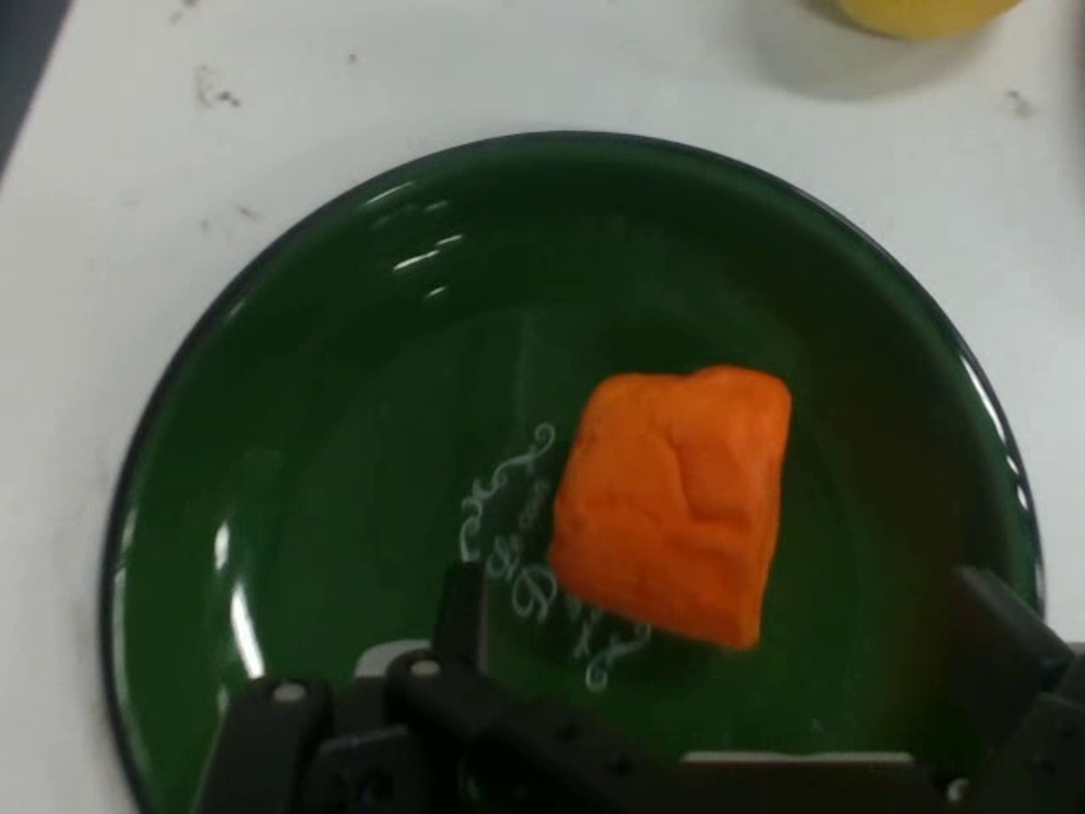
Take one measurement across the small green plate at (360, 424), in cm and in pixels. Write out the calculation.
True size ≈ 21.5 cm
Edges: (119, 487), (1009, 436)
Apparent size = √((1009 − 119)² + (487 − 436)²) = 891 px
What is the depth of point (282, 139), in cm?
32.1
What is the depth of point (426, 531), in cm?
27.8
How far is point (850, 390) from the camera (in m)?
0.265
